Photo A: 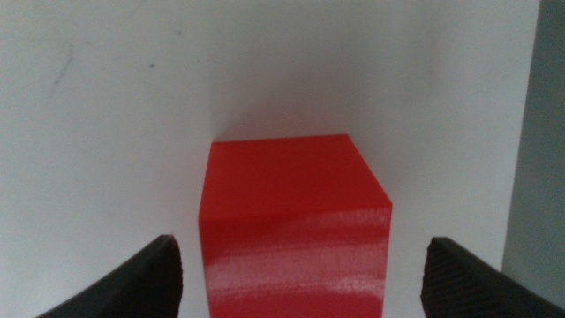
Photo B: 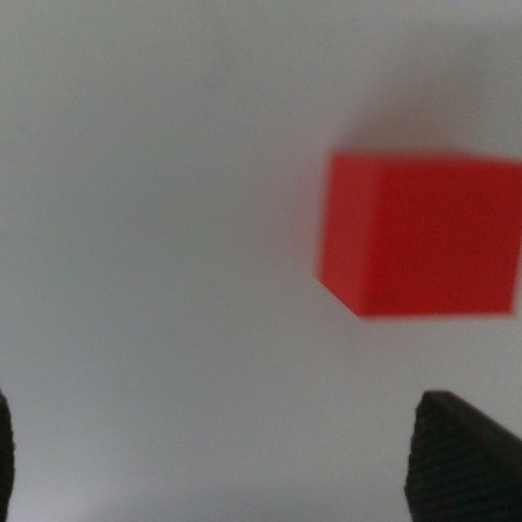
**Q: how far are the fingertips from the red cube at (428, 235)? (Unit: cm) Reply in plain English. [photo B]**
11.2 centimetres away.

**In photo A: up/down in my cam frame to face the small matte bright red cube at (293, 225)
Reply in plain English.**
Shift up, then it points at the small matte bright red cube at (293, 225).

